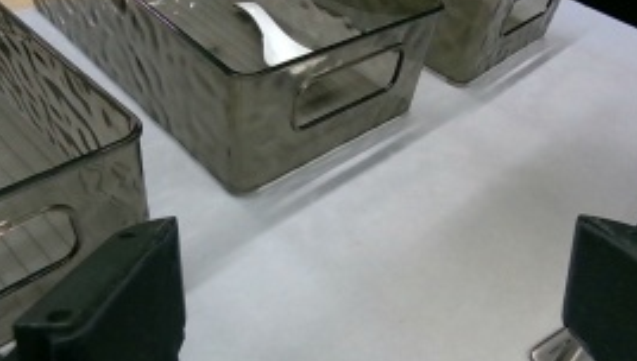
* **relative depth the point at x=314, y=20 wrt the point at x=421, y=252:** 0.131 meters.
* **relative depth the point at x=279, y=43 wrt the point at x=281, y=165:** 0.085 meters.
* **deeper of the point at x=253, y=58 and the point at x=105, y=36:** The point at x=253, y=58.
* **Euclidean the point at x=279, y=43–the point at x=390, y=29:** 0.115 meters.
* **measured depth of the point at x=390, y=29:** 0.279 meters.
* **est. distance the point at x=281, y=165 to the point at x=314, y=20:** 0.161 meters.
